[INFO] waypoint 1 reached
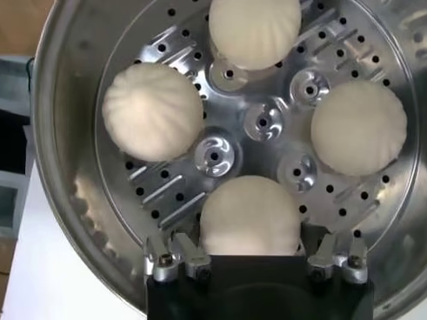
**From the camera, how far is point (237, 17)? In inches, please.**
Estimated at 8 inches.

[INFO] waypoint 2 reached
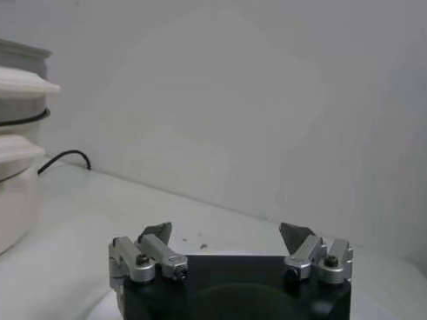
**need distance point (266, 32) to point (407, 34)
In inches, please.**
Around 8 inches, point to point.

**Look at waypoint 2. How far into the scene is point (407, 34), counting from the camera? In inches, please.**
About 17 inches from the camera.

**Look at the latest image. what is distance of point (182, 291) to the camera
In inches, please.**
5 inches.

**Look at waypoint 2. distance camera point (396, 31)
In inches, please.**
Maybe 17 inches.

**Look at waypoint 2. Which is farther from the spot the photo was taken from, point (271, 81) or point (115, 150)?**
point (115, 150)

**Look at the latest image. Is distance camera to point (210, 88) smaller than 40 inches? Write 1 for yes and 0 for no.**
1

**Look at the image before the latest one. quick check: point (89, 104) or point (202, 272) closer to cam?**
That's point (202, 272).

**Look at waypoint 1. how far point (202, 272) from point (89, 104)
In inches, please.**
6 inches

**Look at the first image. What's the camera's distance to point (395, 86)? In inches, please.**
The camera is 9 inches from point (395, 86).

